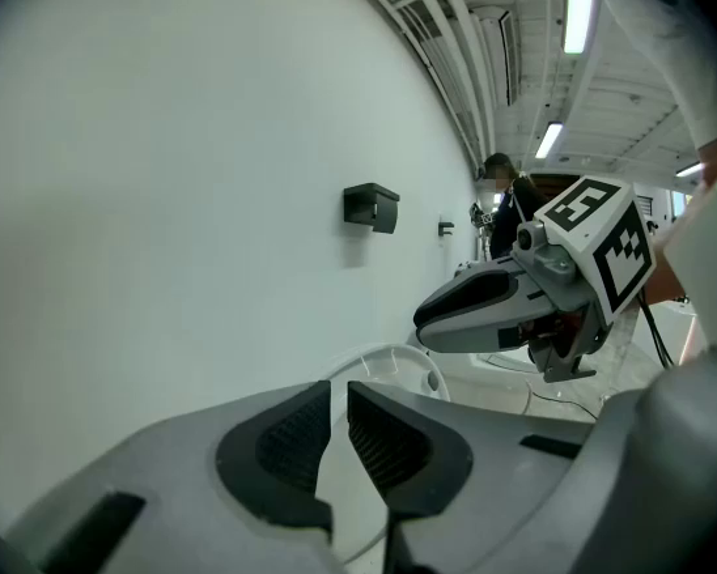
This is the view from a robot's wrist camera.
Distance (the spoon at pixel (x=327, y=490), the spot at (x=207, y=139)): Can't see any spoon
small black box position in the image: (x=369, y=205)
